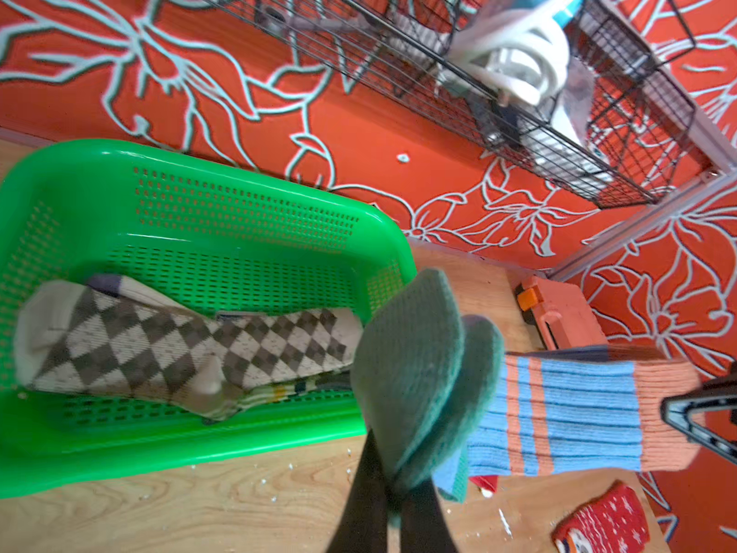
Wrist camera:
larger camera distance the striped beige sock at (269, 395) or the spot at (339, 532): the striped beige sock at (269, 395)
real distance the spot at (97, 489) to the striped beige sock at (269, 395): 134 millimeters
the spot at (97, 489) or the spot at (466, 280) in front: the spot at (97, 489)
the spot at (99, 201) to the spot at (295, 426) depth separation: 64 millimeters
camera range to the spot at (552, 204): 588 millimeters
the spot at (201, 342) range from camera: 310 millimeters
